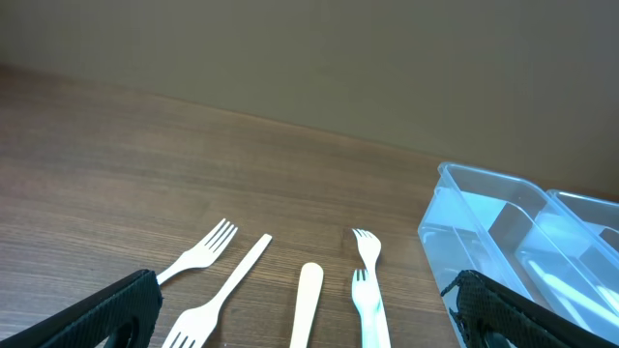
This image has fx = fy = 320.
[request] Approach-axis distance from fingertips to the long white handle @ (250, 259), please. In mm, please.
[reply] Roughly 173 millimeters ahead of the tips.
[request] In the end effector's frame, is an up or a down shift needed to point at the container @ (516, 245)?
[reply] Go down.
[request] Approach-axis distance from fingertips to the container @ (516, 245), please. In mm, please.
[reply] Roughly 253 millimeters ahead of the tips.
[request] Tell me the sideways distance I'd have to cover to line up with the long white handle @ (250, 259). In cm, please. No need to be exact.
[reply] About 6 centimeters to the left, I think.
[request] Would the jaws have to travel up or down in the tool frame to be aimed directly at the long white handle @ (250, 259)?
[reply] It's down in the gripper's frame.
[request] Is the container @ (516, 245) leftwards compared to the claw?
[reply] No
